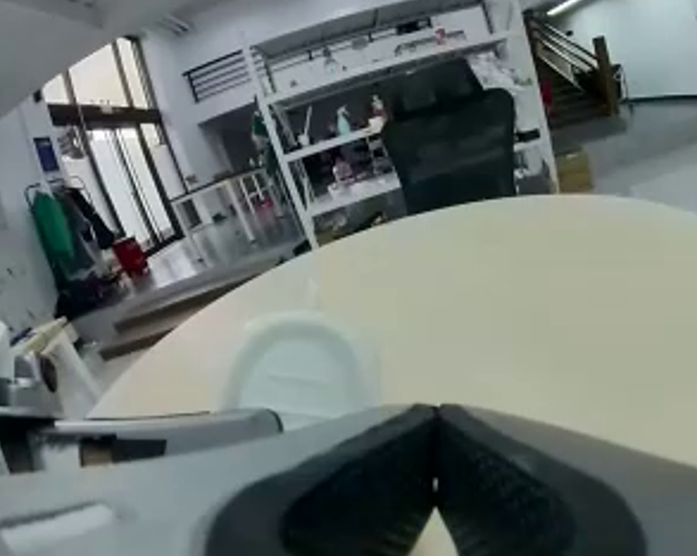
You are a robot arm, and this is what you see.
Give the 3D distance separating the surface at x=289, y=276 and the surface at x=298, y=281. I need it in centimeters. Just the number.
5.5
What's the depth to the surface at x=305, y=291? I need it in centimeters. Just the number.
71.3
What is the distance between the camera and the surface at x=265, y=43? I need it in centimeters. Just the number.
217.4
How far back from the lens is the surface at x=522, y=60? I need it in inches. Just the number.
85.1
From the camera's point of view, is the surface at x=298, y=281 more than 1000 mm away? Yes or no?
no
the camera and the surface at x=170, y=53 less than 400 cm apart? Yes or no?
no
